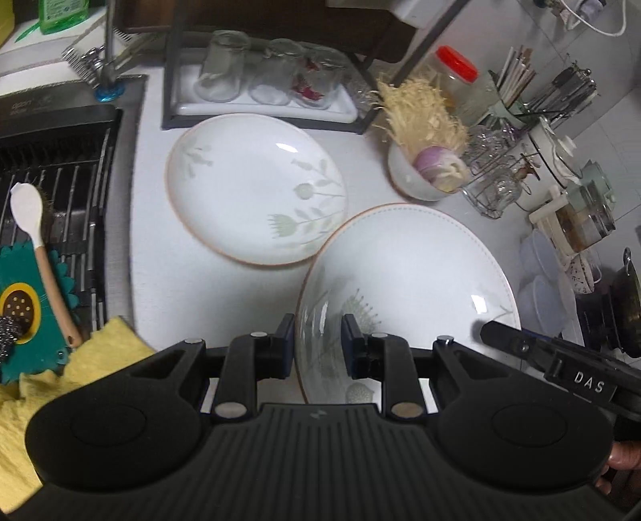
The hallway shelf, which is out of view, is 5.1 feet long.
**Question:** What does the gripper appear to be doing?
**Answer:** It seems to be handling the plates beside the sink.

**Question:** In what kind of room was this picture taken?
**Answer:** A kitchen

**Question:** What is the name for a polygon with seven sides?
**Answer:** A heptagon

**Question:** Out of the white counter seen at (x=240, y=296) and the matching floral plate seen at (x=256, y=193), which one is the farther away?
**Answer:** The matching floral plate.

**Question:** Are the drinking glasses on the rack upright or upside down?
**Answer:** Upside down

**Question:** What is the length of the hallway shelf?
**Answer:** The hallway shelf is 5.1 feet long.

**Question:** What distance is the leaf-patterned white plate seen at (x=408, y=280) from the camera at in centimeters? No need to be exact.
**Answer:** 20 cm.

